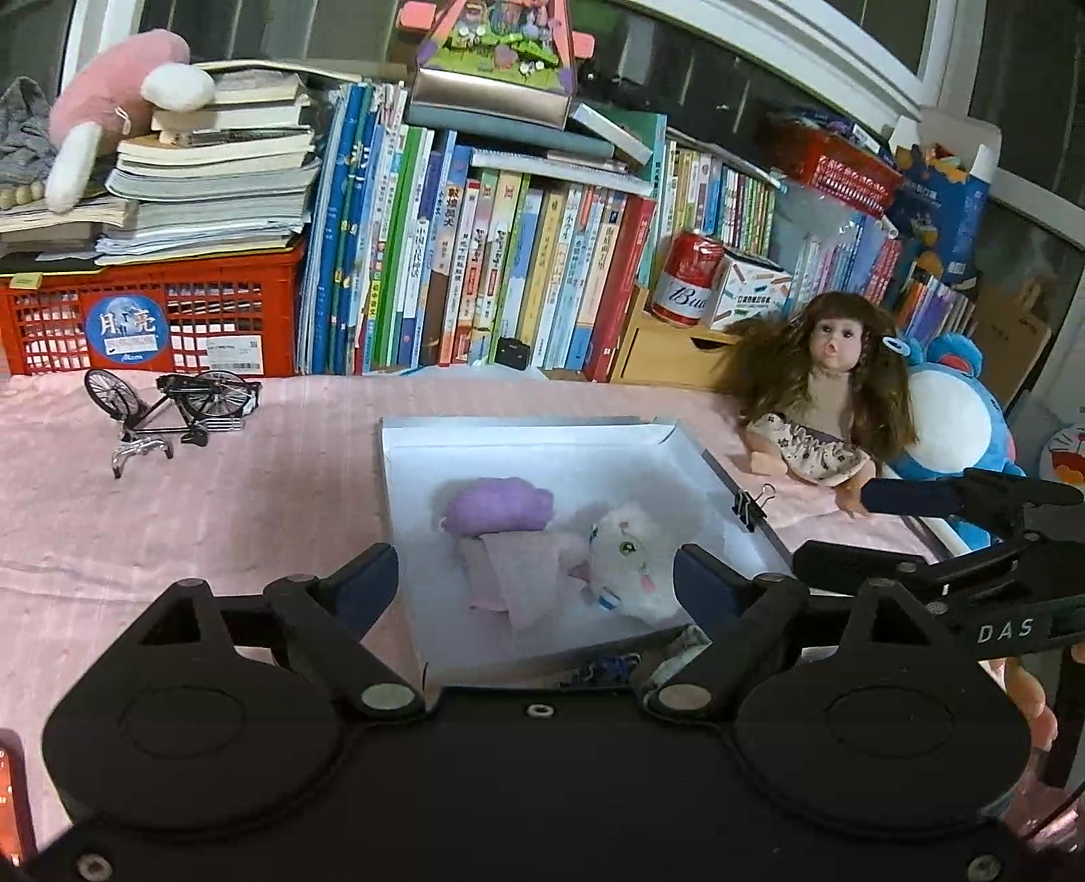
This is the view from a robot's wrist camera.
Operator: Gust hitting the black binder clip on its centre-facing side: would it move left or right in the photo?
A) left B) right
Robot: B
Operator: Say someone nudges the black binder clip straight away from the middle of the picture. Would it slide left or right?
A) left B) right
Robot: B
